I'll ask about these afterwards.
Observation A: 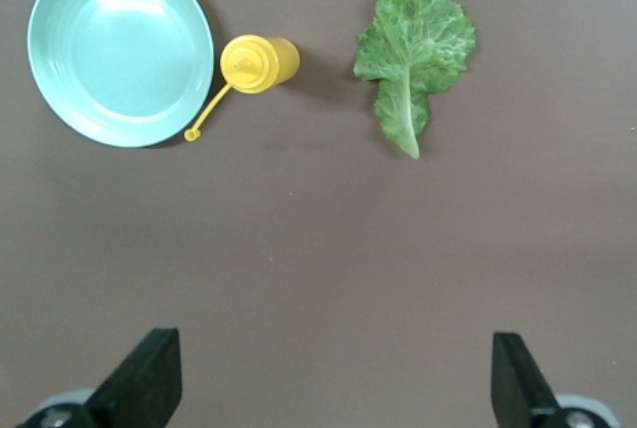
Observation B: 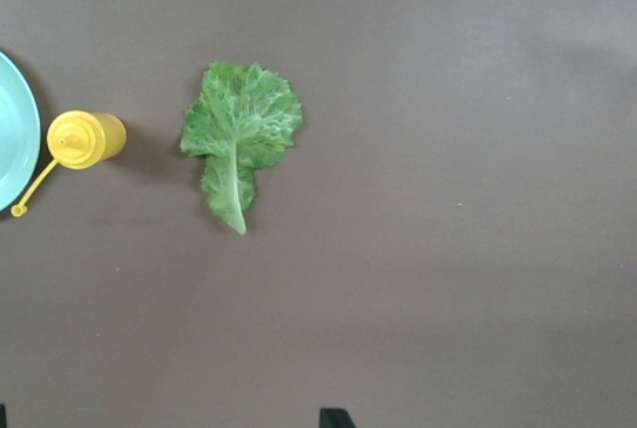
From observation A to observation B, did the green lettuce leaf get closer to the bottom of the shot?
Yes

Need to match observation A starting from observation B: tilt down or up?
Down

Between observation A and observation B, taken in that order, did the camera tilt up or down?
Up

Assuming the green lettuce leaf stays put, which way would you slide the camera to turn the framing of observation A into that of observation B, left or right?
Right

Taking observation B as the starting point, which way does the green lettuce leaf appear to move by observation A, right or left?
Right

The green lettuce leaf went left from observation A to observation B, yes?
Yes

